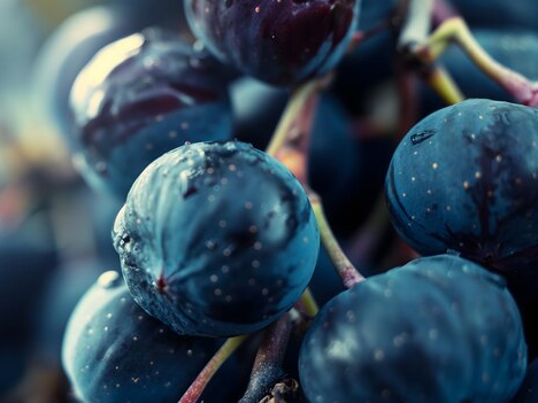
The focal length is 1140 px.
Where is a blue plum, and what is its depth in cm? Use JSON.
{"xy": [217, 240], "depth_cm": 10.1}
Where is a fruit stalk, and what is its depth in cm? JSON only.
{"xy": [335, 248], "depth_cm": 11.3}
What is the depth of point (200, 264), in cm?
10.1
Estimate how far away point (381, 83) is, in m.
0.154
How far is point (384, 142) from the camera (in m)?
0.147
